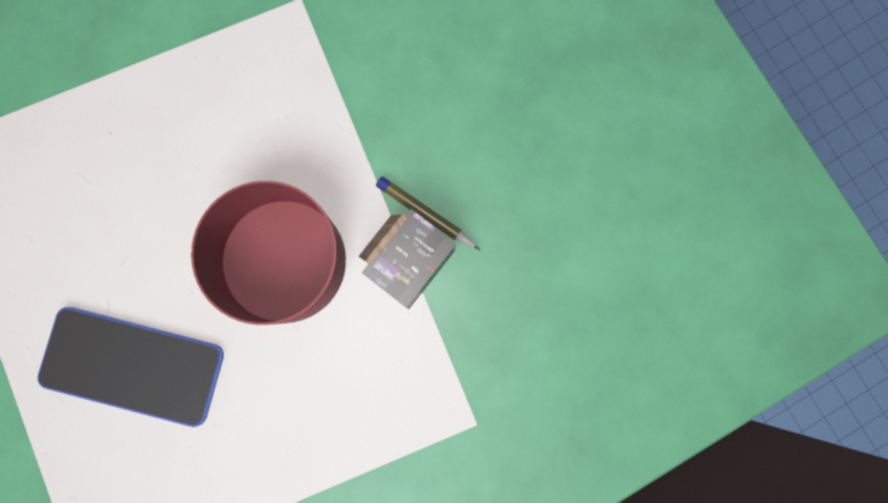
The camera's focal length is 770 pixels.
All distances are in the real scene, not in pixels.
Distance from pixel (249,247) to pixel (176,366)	4.5 inches
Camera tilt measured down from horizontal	84 degrees
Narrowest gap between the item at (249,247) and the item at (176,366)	1.4 inches
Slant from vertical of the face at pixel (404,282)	90 degrees
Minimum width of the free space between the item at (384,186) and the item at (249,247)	1.9 inches
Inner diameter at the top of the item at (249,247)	4.1 inches
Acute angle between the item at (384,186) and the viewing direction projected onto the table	56 degrees
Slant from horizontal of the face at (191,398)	0 degrees
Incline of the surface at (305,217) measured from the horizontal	0 degrees
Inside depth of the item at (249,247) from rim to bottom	2.8 inches
